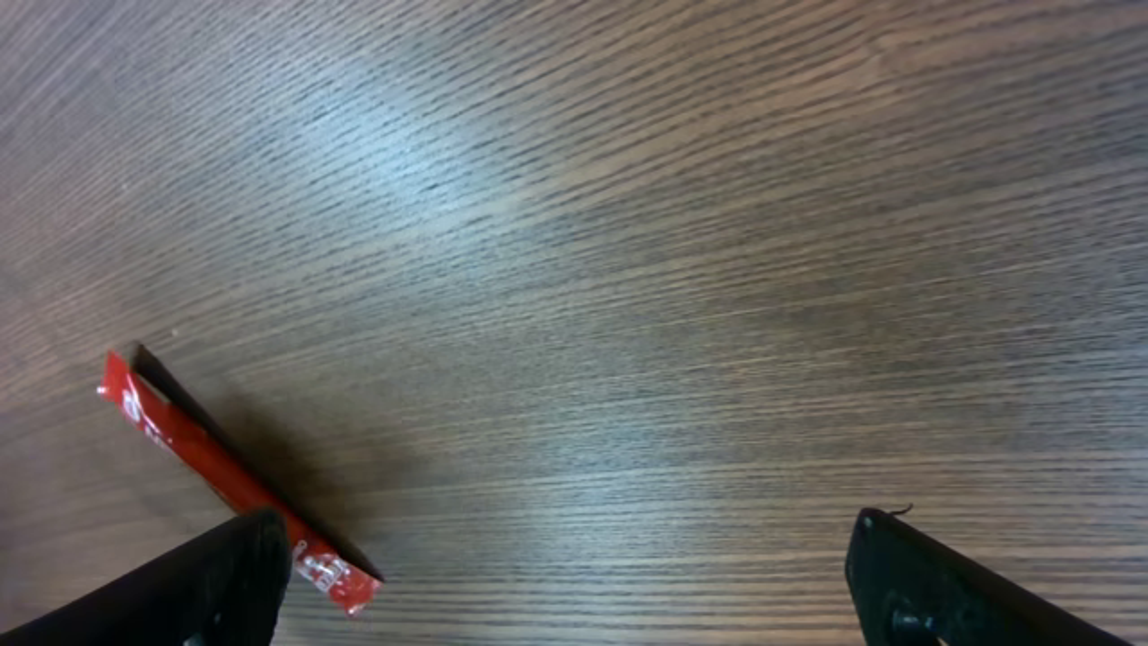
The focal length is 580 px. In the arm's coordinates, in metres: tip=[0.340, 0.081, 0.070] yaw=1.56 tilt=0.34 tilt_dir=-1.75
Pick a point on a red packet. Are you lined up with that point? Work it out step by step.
Red packet: at (156, 419)
Where the gripper would land: (663, 349)
Offset right in the image: about -0.218 m
Offset up in the image: about -0.063 m
Image right, in the arm's axes = (cos(yaw), sin(yaw)) = (cos(1.56), sin(1.56)) = (0.011, 1.000)
Image up, in the arm's axes = (-sin(yaw), cos(yaw)) = (-1.000, 0.011)
Move = offset right * image right + offset up * image up = -0.218 * (0.011, 1.000) + (-0.063) * (-1.000, 0.011) = (0.061, -0.219) m
Goal = tip + move = (0.340, 0.081) + (0.061, -0.219) = (0.401, -0.138) m
Length of the move = sqrt(0.061^2 + (-0.219)^2) = 0.227 m
Lined up (within 0.02 m)? 0.227 >= 0.02, so no
